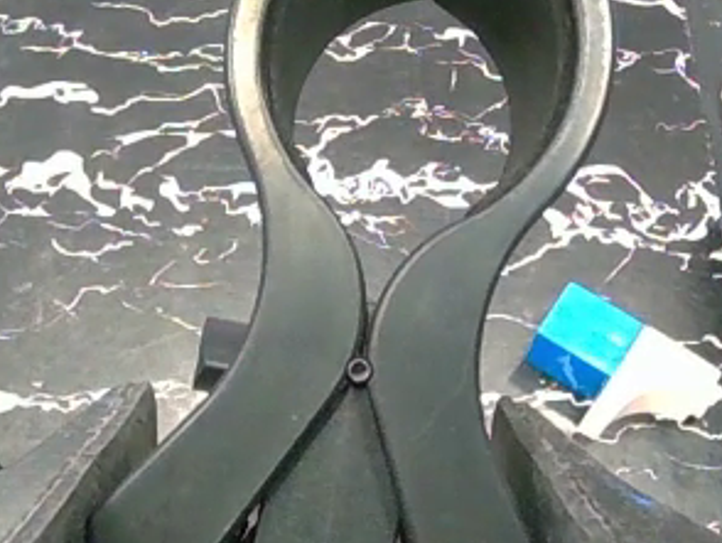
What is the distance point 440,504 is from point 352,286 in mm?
25

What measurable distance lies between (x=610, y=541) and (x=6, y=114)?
19.24 inches

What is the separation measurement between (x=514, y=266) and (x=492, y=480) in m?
0.387

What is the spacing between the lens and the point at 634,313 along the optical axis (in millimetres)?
475

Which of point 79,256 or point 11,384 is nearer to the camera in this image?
point 11,384

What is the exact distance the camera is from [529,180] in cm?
10.6

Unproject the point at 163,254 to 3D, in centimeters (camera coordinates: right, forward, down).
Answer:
(-9.8, 47.7, -0.8)

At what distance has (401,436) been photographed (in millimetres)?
103

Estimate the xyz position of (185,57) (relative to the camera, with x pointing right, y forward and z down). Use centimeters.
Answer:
(-9.8, 53.9, -11.9)

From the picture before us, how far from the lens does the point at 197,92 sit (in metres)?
0.527

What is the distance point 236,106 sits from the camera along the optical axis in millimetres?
108

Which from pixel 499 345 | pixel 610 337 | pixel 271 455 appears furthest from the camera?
pixel 499 345

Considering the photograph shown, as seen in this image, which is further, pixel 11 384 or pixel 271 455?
pixel 11 384

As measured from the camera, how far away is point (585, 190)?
509mm

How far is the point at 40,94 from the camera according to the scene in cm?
52.2

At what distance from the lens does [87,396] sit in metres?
0.440

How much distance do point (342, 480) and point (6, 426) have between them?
365 mm

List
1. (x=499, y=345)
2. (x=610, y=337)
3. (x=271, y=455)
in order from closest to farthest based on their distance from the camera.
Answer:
(x=271, y=455) → (x=610, y=337) → (x=499, y=345)

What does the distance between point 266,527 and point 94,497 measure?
0.79 inches

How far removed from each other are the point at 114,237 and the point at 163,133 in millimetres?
67

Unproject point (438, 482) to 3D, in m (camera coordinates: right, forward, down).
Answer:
(0.008, 0.102, 0.023)

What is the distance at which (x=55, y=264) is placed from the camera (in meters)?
0.472

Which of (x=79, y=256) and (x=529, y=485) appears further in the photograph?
(x=79, y=256)
